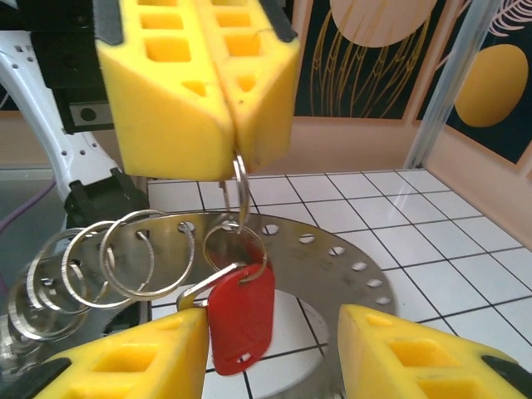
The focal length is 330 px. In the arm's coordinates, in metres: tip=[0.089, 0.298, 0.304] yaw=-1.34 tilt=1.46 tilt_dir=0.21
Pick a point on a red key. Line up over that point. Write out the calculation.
Red key: pixel (241, 320)
Where the gripper would land: (264, 362)
Error right in the image ~ -0.008 m
Error up in the image ~ 0.004 m
Image right, in the arm's axes = (cos(yaw), sin(yaw)) = (cos(-1.34), sin(-1.34)) = (0.229, -0.973)
Image up, in the arm's axes = (-sin(yaw), cos(yaw)) = (0.973, 0.229)
Move = error right * image right + error up * image up = -0.008 * (0.229, -0.973) + 0.004 * (0.973, 0.229) = (0.002, 0.009) m
New position = tip + move = (0.089, 0.298) + (0.002, 0.009) = (0.091, 0.307) m
Distance to move = sqrt(0.002**2 + 0.009**2) = 0.009 m
Lined up to begin with (within 0.02 m)? 0.009 < 0.02, so yes
